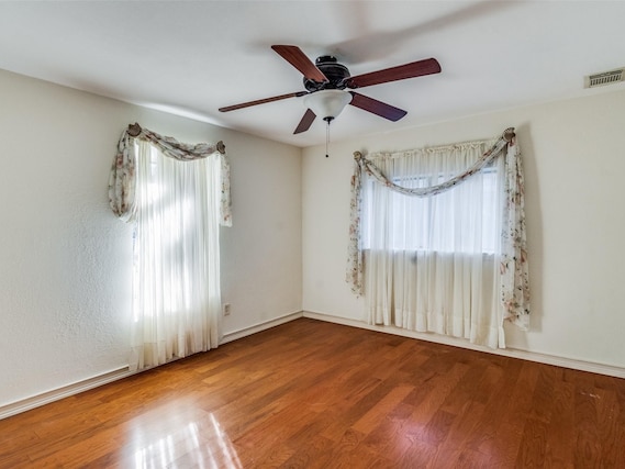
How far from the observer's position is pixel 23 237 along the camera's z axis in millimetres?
2399

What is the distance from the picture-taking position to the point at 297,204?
4.74m

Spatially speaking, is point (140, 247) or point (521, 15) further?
point (140, 247)

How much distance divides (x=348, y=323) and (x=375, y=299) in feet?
1.86

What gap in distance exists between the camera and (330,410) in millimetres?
2359

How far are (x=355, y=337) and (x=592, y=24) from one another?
3295 millimetres

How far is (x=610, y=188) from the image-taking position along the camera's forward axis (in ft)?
9.17

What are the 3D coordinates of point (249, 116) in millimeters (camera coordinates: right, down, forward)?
(-625, -1174, 3380)

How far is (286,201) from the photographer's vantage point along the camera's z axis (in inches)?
180

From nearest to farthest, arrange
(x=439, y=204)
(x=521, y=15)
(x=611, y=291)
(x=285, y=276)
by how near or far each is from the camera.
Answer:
(x=521, y=15) → (x=611, y=291) → (x=439, y=204) → (x=285, y=276)

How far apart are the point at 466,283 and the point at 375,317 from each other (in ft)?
3.79

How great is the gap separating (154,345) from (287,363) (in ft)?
3.99

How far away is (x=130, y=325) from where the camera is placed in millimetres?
2957

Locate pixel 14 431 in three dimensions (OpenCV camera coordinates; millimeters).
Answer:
(-1889, 1248, 2162)

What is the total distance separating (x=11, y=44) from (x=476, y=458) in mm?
3548

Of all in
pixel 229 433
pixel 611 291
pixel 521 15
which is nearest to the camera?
pixel 521 15

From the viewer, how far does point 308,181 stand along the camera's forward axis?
4.75 meters

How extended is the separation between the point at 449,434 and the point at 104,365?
2.68m

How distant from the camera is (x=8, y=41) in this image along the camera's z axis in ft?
6.40

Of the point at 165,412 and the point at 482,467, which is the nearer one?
the point at 482,467

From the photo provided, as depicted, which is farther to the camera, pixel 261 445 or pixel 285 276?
pixel 285 276

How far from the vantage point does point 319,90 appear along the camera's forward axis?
216cm

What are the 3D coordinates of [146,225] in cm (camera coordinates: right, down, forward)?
(-148, -8, 303)
